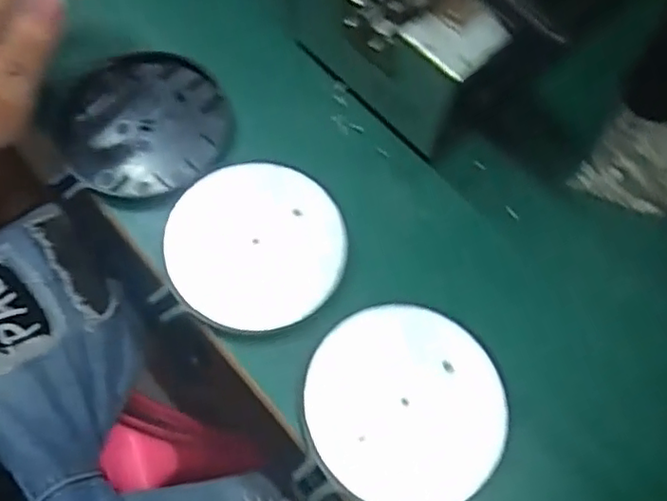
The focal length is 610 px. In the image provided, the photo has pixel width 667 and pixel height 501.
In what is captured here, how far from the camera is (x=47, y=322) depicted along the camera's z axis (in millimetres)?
484

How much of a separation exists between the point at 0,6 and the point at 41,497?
12.43 inches

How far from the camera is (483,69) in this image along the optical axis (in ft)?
0.96

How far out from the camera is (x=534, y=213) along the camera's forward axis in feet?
1.16

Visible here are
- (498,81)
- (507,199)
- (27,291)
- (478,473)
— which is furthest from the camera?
(27,291)

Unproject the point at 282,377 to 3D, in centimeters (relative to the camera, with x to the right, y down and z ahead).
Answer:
(-2.6, 6.4, 31.2)

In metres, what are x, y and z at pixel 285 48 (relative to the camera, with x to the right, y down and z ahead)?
(-0.033, -0.136, 0.408)

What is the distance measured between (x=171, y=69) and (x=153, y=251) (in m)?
0.12

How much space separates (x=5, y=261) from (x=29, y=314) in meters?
0.05

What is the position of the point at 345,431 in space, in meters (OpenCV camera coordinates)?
(0.006, 0.087, 0.298)

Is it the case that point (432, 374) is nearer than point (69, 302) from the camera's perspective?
Yes

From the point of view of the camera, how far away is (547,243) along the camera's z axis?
346mm

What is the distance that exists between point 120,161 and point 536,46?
0.24 metres

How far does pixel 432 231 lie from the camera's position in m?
0.35

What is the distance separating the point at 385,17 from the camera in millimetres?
305

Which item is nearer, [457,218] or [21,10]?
[21,10]

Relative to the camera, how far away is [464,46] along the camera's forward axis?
294 millimetres

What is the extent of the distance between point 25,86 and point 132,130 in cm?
6.8

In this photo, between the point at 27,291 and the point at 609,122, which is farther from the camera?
the point at 27,291

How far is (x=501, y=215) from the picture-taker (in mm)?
351

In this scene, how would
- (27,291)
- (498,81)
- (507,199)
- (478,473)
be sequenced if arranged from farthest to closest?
(27,291)
(507,199)
(498,81)
(478,473)

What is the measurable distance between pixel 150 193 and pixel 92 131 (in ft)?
0.21

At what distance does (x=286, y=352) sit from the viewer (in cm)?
31.4
